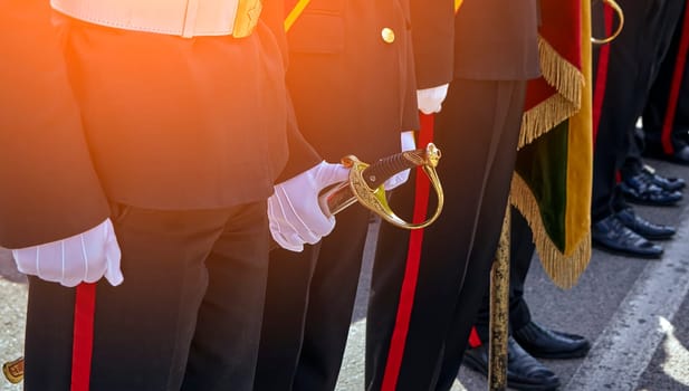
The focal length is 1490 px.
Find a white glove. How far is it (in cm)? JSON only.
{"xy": [75, 258], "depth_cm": 196.3}
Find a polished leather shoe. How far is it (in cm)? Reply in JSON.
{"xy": [551, 342], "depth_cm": 341.6}
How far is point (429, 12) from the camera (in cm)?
259.3
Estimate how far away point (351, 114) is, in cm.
240.8
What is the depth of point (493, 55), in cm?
267.0
